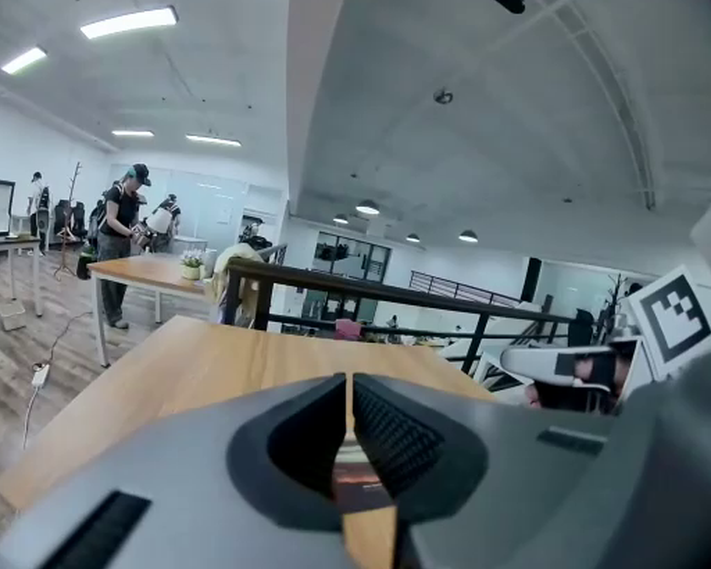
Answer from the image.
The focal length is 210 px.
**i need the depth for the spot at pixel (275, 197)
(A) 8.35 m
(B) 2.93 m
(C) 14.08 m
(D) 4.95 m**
D

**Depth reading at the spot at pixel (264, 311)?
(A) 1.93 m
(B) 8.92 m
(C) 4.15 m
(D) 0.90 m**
D

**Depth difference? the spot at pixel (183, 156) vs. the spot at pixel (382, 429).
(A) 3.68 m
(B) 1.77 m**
A

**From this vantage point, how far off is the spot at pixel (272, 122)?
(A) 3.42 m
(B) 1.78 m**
A

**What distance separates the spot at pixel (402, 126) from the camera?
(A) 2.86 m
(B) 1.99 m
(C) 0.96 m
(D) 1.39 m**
A

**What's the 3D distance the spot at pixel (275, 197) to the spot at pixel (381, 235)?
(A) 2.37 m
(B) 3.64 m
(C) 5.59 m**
B

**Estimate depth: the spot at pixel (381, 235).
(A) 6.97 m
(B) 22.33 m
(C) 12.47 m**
A

